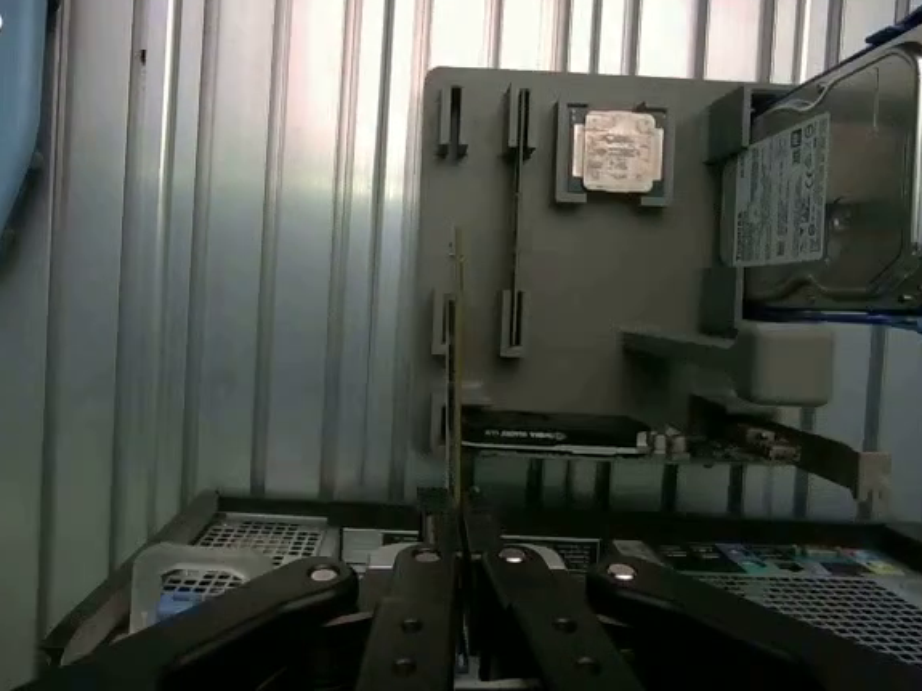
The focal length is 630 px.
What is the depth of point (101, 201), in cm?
35.3
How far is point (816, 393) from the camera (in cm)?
22.0
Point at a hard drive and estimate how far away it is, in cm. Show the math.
Pixel: (831, 193)
Edges: (828, 312), (835, 68)
Apparent size = √((835 - 828)² + (312 - 68)²) = 244 px
Physical size ≈ 10.3 cm
Distance from the camera = focal length · physical size / apparent size = 630 · 10.3 / 244 = 26.6 cm
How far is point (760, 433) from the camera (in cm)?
30.0
